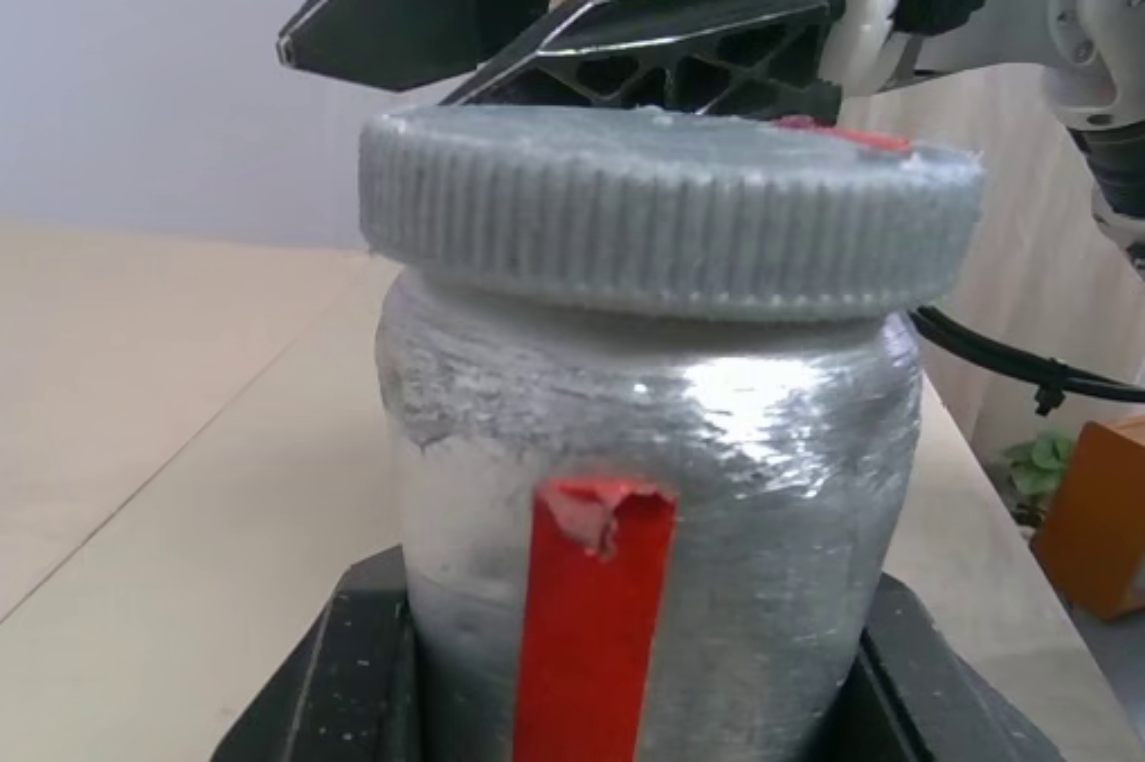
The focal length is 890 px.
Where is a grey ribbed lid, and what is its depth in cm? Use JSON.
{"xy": [599, 207], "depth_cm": 5.4}
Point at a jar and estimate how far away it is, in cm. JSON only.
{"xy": [655, 297], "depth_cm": 5.5}
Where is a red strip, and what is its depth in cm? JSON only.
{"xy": [599, 531], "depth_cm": 5.8}
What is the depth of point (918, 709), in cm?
6.6
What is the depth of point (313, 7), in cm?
16.0
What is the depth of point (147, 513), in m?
0.336
